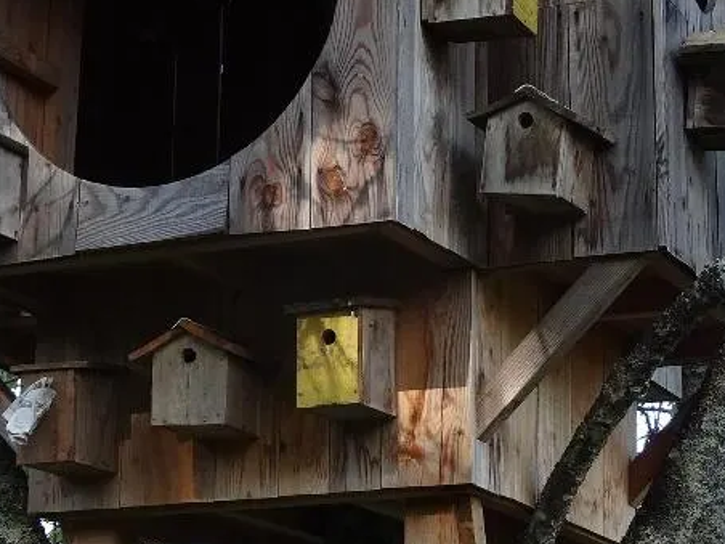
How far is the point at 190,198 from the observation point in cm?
441

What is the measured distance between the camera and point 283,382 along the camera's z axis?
469 centimetres

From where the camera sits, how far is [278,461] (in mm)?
4646

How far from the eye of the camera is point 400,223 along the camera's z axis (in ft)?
13.9

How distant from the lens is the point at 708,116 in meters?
4.77

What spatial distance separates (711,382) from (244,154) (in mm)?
1302

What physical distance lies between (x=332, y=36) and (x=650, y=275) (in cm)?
101

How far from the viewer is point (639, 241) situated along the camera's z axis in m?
4.50

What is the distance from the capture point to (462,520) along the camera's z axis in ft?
14.7

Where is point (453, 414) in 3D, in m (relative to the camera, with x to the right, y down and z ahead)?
(0.20, 0.32, 4.45)

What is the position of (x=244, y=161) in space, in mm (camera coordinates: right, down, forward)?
(-259, -243, 4399)

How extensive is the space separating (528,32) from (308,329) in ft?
2.69

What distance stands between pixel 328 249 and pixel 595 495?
1201 mm

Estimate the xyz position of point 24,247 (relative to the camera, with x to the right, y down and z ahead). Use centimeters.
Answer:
(-78, -6, 462)

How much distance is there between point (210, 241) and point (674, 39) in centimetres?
123

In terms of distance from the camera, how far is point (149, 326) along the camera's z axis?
4885mm

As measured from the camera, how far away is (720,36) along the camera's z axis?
15.5 ft

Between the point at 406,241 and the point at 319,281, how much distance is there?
38 cm
